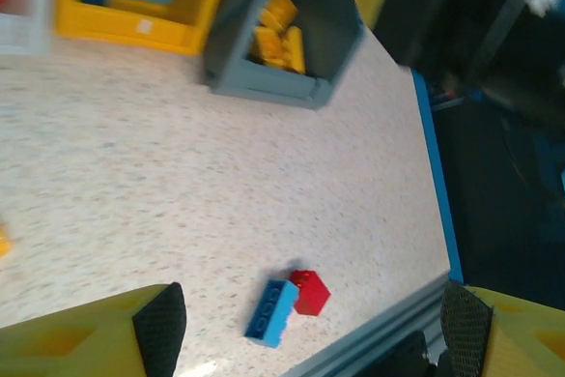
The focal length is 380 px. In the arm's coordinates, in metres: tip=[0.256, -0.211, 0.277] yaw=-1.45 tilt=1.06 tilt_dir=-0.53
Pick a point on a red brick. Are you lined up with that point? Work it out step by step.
Red brick: at (311, 292)
Going straight down, the gripper lands at: (48, 286)
Error right in the picture ≈ 0.240 m
Error up in the picture ≈ -0.006 m
Picture right, in the arm's axes = (cos(yaw), sin(yaw)) = (cos(-1.45), sin(-1.45)) = (0.121, -0.993)
Picture up, in the arm's axes = (-sin(yaw), cos(yaw)) = (0.993, 0.121)
Move = error right * picture right + error up * picture up = 0.240 * (0.121, -0.993) + (-0.006) * (0.993, 0.121) = (0.023, -0.239) m
New position = tip + move = (0.256, -0.211) + (0.023, -0.239) = (0.279, -0.450) m
Distance to move = sqrt(0.023^2 + (-0.239)^2) = 0.240 m
Lined up (within 0.02 m)? 0.240 >= 0.02, so no
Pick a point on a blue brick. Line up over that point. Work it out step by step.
Blue brick: at (271, 312)
Going straight down, the gripper lands at: (48, 286)
Error right in the picture ≈ 0.189 m
Error up in the picture ≈ -0.025 m
Picture right, in the arm's axes = (cos(yaw), sin(yaw)) = (cos(-1.45), sin(-1.45)) = (0.121, -0.993)
Picture up, in the arm's axes = (-sin(yaw), cos(yaw)) = (0.993, 0.121)
Move = error right * picture right + error up * picture up = 0.189 * (0.121, -0.993) + (-0.025) * (0.993, 0.121) = (-0.002, -0.191) m
New position = tip + move = (0.256, -0.211) + (-0.002, -0.191) = (0.254, -0.402) m
Distance to move = sqrt((-0.002)^2 + (-0.191)^2) = 0.191 m
Lined up to begin with (within 0.02 m)? 0.191 >= 0.02, so no
